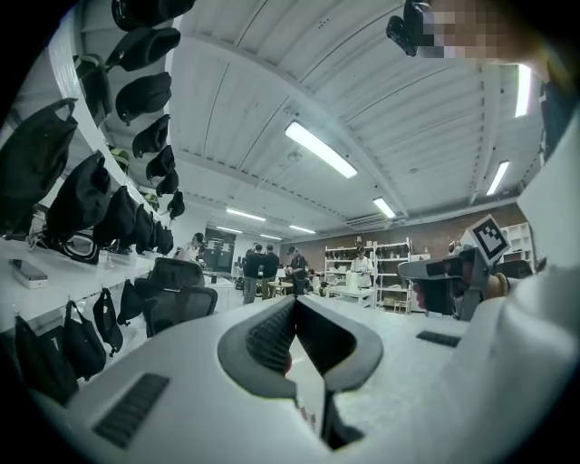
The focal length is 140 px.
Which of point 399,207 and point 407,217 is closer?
point 399,207

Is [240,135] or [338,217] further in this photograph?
[338,217]

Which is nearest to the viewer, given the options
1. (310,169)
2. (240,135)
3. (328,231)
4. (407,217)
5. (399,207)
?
(240,135)

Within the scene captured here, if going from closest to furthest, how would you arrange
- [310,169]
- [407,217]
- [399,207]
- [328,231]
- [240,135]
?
[240,135] < [310,169] < [399,207] < [407,217] < [328,231]

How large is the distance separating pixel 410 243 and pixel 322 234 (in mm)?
3048

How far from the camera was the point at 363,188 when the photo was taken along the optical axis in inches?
106.62

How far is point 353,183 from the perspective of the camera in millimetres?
2604

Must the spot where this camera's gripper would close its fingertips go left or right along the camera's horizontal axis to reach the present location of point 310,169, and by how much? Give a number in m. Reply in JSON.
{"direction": "right", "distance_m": 0.327}

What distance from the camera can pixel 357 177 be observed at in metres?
2.393

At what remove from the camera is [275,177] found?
2.685m

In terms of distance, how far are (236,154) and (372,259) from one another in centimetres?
443.3

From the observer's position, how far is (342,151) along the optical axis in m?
1.850

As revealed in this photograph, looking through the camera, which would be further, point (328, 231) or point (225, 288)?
point (328, 231)

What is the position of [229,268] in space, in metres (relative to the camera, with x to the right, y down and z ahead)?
(-2.294, 1.436, 4.668)

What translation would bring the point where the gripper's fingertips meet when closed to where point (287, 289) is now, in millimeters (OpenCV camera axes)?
(-115, 1394, 3031)

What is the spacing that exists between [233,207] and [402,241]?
17.818ft

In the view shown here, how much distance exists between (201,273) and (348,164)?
1958 millimetres

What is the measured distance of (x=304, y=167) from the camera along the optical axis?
2.329 meters

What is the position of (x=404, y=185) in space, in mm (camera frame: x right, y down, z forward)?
(2368, -938, 2328)

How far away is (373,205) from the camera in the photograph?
3.378 metres

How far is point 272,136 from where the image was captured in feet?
5.609

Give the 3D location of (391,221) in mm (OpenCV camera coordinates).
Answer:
(3033, -249, 3620)

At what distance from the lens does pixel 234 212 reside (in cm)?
358.3

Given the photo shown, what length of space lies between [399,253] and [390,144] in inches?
116.79

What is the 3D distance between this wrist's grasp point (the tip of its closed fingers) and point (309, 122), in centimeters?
195.0

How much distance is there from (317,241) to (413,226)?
3.518m

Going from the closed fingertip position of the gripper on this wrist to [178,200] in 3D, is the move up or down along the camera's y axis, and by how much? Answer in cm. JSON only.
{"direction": "up", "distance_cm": 35.4}
